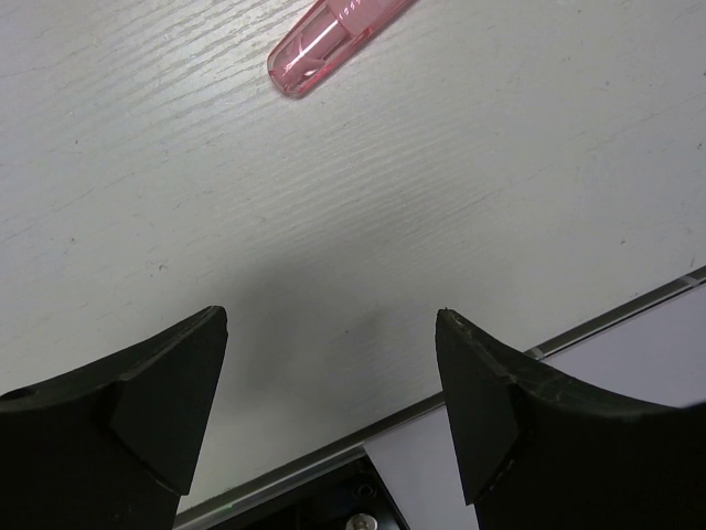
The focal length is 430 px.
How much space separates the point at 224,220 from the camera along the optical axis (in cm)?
20.8

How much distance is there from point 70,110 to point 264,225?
0.097m

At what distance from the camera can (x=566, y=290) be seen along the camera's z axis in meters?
0.238

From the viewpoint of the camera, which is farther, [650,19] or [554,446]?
[650,19]

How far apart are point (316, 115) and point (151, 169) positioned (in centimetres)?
8.0

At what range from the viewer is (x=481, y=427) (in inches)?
3.88

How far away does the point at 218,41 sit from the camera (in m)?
0.186

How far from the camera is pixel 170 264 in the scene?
21.2cm

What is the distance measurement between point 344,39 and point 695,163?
0.635ft

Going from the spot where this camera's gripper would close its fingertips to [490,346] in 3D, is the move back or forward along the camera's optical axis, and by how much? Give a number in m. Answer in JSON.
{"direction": "back", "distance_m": 0.044}

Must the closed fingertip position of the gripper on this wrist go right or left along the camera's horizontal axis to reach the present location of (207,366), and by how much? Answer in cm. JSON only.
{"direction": "left", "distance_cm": 3.6}

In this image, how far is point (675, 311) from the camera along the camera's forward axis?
0.247 m

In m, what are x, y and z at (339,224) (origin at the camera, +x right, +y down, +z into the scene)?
(-0.003, -0.022, 0.214)

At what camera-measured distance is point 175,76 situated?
0.188 meters

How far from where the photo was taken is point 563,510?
0.067 m

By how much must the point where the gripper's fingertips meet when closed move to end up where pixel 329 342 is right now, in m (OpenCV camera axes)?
(-0.003, 0.023, 0.083)

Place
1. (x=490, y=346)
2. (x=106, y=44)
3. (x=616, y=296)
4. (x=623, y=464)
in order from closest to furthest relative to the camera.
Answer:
(x=623, y=464)
(x=490, y=346)
(x=106, y=44)
(x=616, y=296)

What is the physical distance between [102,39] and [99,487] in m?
0.182

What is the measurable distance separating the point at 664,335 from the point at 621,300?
0.037 meters

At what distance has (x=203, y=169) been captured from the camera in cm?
20.1

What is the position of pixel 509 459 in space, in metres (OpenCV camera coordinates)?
(0.031, 0.036, 0.082)

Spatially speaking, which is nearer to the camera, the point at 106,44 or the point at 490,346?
the point at 490,346

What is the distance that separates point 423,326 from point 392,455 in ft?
0.270

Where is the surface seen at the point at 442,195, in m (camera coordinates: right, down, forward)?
(0.049, -0.036, 0.216)

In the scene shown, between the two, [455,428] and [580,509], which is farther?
[455,428]

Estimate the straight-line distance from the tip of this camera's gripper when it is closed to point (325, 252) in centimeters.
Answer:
7.3

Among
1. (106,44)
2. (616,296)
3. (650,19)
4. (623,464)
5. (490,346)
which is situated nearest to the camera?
(623,464)
